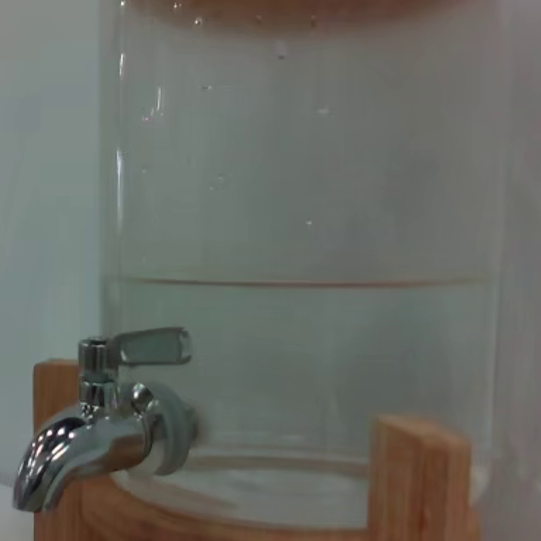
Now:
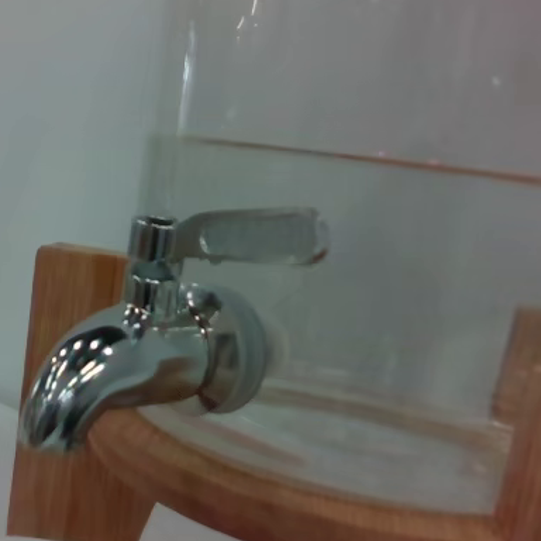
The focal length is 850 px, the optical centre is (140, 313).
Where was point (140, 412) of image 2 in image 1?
[114, 482]
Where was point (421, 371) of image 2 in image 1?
[306, 427]
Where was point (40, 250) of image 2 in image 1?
[36, 366]
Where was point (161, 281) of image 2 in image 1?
[103, 383]
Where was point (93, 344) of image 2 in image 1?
[60, 431]
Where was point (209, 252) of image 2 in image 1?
[127, 360]
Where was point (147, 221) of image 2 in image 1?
[88, 343]
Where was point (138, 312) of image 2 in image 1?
[90, 407]
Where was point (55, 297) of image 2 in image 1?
[50, 401]
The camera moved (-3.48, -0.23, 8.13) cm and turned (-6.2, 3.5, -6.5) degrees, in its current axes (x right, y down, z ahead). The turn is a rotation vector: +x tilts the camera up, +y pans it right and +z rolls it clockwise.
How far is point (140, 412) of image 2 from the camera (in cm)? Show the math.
Match in image 1: (114, 482)
Lens distortion: small
Without the rotation = (114, 482) rotated by (6.2, -3.5, 6.5) degrees = (49, 382)
Parallax in x = 49 − 140 = -91 px
Pixels from centre = 49 − 140 = -91 px
Depth = (focal length × move right − pixels from centre × move ahead) ÷ parallax = (850 × (-3.48) − (-91) × 8.13) ÷ (-91) = (-2958 − (-739.83)) ÷ (-91) = -2218.17 ÷ (-91) = 24.4 cm
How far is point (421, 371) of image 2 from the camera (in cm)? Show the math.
Match in image 1: (306, 427)
Lens distortion: small
Without the rotation = (306, 427) rotated by (6.2, -3.5, 6.5) degrees = (243, 349)
Parallax in x = 243 − 421 = -178 px
Pixels from centre = 243 − 140 = 103 px
Depth = (focal length × move right − pixels from centre × move ahead) ÷ parallax = (850 × (-3.48) − 103 × 8.13) ÷ (-178) = (-2958 − 837.39) ÷ (-178) = -3795.39 ÷ (-178) = 21.3 cm
